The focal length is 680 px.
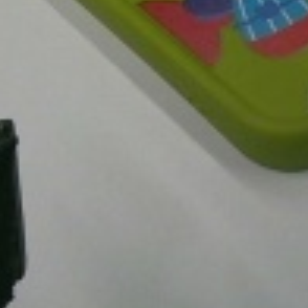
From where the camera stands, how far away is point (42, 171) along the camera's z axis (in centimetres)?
15.9

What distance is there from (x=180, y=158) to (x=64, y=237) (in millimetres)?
29

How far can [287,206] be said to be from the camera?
142mm

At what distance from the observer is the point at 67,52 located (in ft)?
0.577

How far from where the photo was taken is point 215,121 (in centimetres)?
15.0

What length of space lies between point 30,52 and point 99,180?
4.3 cm

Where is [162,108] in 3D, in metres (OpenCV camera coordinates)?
(0.002, -0.011, 0.161)

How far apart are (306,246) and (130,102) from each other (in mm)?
55

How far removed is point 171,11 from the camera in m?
0.163

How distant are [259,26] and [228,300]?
0.202 feet

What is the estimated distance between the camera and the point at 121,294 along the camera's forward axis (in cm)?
14.1

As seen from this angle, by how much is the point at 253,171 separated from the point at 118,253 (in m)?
0.033

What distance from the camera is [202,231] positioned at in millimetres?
144

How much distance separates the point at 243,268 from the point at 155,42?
0.055 m

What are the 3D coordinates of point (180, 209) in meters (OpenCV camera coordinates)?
(0.006, 0.011, 0.147)

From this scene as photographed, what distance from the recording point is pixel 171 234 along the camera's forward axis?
0.145 metres

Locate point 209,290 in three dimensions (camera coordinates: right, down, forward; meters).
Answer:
(0.011, 0.027, 0.137)

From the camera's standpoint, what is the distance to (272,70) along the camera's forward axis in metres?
0.148
